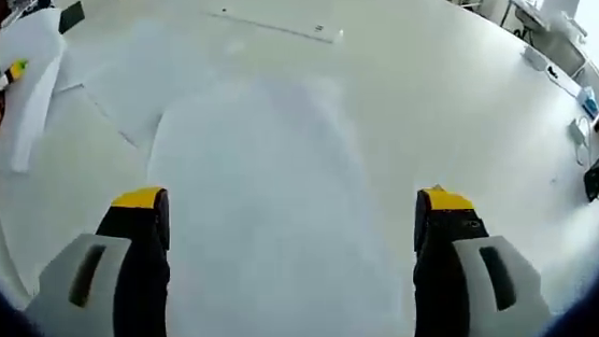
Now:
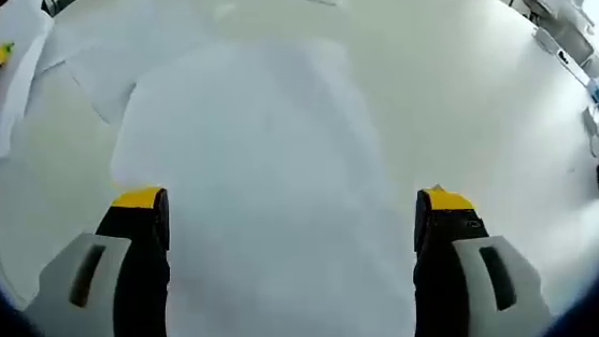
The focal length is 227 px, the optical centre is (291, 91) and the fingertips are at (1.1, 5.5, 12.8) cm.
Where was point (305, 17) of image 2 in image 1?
[307, 55]
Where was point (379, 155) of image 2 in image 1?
[371, 180]
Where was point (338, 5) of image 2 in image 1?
[335, 42]
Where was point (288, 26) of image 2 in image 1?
[292, 64]
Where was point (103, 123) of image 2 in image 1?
[129, 146]
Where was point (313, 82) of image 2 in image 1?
[314, 116]
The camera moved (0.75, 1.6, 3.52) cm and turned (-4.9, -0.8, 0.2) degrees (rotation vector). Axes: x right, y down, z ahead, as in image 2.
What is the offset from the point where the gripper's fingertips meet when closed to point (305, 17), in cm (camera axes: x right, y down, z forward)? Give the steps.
In image 1: (307, 55)
Lens distortion: too large to triangulate
Estimated depth ≈ 27.3 cm
Right of the camera ≈ 1.8 cm
Down from the camera ≈ -9.2 cm
From the fingertips = (right, down, depth) − fingertips = (1.8, -9.2, 27.3) − (1.1, 5.5, 12.8) = (0.7, -14.7, 14.5) cm
Between the fingers? no
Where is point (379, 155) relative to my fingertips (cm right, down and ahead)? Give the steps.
In image 1: (371, 180)
Lens distortion: too large to triangulate
Estimated depth ≈ 14.9 cm
Right of the camera ≈ 6.2 cm
Down from the camera ≈ 4.6 cm
From the fingertips = (right, down, depth) − fingertips = (6.2, 4.6, 14.9) − (1.1, 5.5, 12.8) = (5.1, -0.9, 2.1) cm
Between the fingers? no
